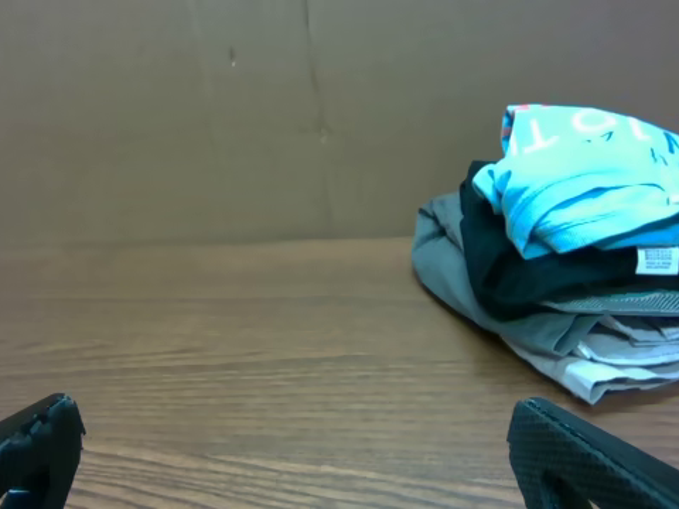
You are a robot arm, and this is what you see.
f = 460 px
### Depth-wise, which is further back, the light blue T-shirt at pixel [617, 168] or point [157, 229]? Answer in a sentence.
My answer is point [157, 229].

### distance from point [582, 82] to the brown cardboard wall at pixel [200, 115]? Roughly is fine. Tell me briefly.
18 in

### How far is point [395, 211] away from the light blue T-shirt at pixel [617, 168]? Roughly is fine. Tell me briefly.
Looks like 12 in.

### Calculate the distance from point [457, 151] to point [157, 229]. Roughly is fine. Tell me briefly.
18 in or so.

